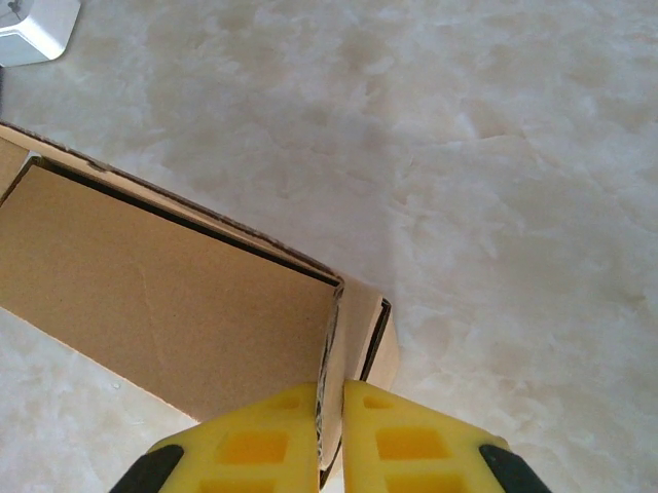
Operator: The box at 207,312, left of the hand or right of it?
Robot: Left!
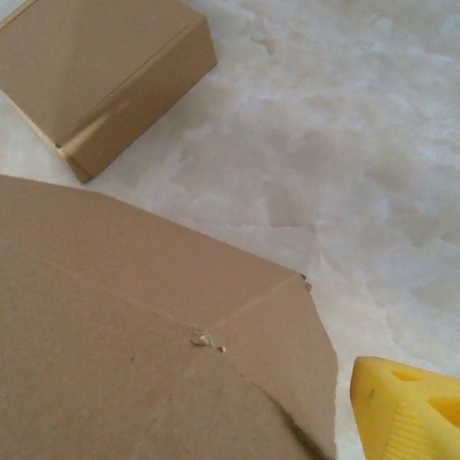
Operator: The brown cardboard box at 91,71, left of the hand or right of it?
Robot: Left!
